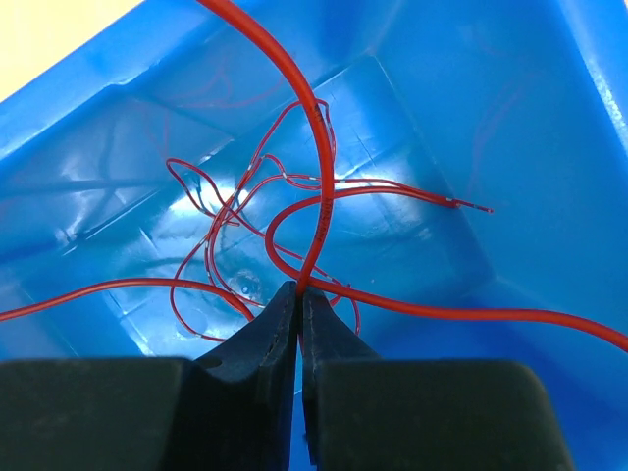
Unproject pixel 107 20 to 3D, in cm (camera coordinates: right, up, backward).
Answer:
(-9.6, 10.0, -17.6)

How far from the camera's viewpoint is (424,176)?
0.186 meters

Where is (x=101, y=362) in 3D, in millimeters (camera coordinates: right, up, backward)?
(-19, -11, -34)

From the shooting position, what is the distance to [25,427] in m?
0.031

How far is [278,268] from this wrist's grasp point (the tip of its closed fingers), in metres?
0.049

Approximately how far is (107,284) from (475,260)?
0.611 ft

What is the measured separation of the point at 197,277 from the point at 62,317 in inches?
2.93

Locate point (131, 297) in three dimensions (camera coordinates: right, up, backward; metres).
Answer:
(-0.095, -0.031, -0.200)

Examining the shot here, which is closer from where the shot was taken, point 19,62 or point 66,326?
point 19,62

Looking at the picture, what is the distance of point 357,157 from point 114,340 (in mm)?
158

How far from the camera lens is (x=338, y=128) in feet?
0.597

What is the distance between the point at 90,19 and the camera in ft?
0.577

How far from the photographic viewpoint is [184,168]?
0.595 ft

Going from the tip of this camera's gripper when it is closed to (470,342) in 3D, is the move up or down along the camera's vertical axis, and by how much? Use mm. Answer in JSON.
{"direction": "down", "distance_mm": 34}

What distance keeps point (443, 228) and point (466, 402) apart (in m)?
0.167

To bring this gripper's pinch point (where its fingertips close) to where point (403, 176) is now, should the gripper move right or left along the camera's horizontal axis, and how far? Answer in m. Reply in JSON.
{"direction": "right", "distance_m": 0.047}

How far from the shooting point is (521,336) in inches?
7.57

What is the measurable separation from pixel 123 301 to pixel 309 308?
13.4cm

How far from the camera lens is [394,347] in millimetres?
200

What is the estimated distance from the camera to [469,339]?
0.196m

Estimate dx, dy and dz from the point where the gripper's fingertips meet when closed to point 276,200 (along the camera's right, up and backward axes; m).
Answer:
(-0.014, 0.038, -0.041)

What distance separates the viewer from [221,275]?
0.197m

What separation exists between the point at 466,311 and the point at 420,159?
0.080 metres
